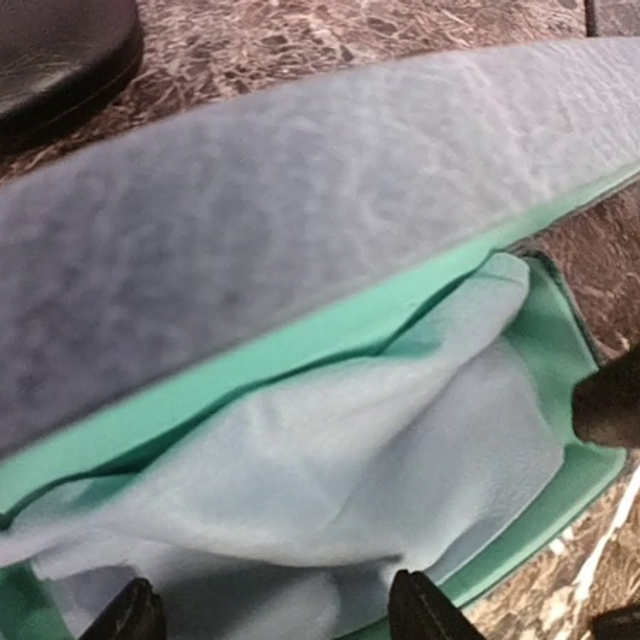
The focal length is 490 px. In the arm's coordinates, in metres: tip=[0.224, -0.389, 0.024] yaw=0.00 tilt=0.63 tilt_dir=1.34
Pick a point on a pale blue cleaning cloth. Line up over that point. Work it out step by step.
Pale blue cleaning cloth: pixel (356, 470)
Going straight down, the gripper lands at: (274, 592)
Offset right in the picture ≈ 0.015 m
Offset up in the picture ≈ 0.028 m
Picture right, in the arm's axes = (cos(yaw), sin(yaw)) = (cos(0.00), sin(0.00)) = (1.000, 0.000)
Picture up, in the arm's axes = (-sin(yaw), cos(yaw)) = (0.000, 1.000)
Move = offset right × picture right + offset up × picture up = 0.015 × (1.000, 0.000) + 0.028 × (0.000, 1.000) = (0.015, 0.028) m
Target = tip + move = (0.224, -0.389) + (0.015, 0.028) = (0.239, -0.361) m
Distance to move = √(0.015² + 0.028²) = 0.032 m
Lined up before moving (within 0.02 m)? 0.032 ≥ 0.02, so no
